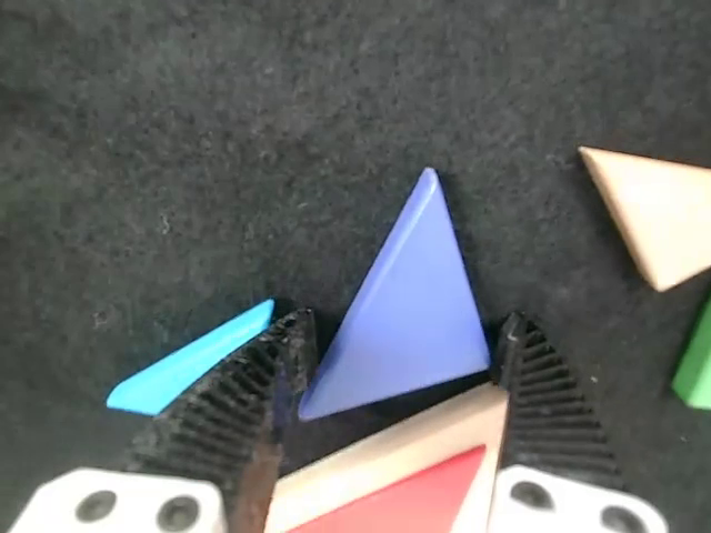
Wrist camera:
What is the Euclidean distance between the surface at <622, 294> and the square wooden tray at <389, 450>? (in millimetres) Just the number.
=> 69
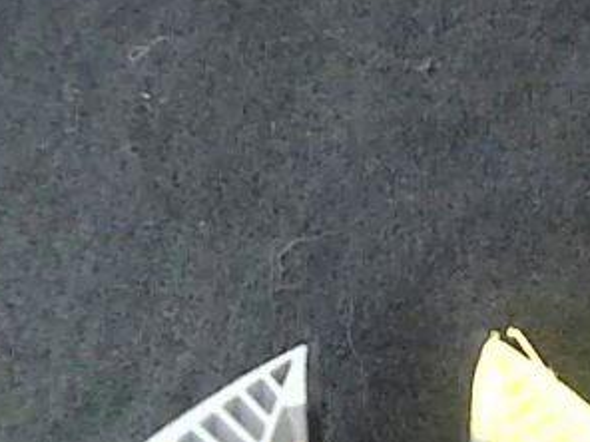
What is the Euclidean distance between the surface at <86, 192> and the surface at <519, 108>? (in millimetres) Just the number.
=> 68
